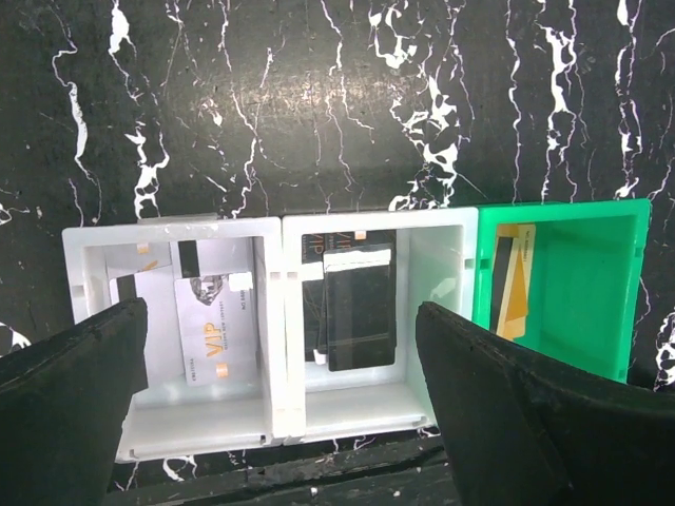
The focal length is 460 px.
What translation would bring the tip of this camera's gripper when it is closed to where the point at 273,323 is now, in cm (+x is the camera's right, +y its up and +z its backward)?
(-1.9, -2.3, -12.4)

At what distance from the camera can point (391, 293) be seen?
36.2 centimetres

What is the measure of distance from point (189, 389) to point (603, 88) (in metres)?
0.402

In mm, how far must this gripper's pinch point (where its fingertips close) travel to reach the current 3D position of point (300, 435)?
177

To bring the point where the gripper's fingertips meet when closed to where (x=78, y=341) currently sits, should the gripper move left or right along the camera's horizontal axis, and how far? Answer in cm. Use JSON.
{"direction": "left", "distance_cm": 4.1}

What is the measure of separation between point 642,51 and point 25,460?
46.6 centimetres

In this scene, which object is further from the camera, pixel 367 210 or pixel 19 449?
pixel 367 210

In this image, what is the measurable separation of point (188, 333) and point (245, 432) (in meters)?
0.083

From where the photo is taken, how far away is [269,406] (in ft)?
0.956

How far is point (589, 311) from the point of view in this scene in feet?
1.174

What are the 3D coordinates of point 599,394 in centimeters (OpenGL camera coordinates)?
(4.3, -2.3, -7.9)

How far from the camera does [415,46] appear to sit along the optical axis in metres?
0.336

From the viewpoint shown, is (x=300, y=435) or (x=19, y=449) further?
(x=300, y=435)

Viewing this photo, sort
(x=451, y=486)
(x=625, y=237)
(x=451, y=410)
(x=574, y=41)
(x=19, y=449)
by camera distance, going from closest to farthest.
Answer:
(x=19, y=449)
(x=451, y=410)
(x=625, y=237)
(x=574, y=41)
(x=451, y=486)

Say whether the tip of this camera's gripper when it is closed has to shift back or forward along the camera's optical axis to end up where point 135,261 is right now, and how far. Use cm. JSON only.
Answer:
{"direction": "forward", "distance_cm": 14.7}

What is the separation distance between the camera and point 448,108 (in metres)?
0.352

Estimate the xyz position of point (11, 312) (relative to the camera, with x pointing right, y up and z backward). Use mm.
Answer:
(-235, -43, -301)

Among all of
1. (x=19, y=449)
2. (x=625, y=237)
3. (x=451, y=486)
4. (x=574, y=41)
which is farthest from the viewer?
(x=451, y=486)

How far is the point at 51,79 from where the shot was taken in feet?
0.914

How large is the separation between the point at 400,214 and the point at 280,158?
4.11 inches

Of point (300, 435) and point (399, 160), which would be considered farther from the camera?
point (399, 160)

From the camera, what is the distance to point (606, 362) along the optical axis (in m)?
0.347

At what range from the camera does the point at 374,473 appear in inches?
16.16

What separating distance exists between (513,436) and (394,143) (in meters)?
0.281

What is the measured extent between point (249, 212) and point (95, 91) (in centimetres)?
13.1

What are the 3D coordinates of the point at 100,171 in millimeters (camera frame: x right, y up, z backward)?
(-163, 57, -298)

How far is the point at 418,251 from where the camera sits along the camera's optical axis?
1.148 feet
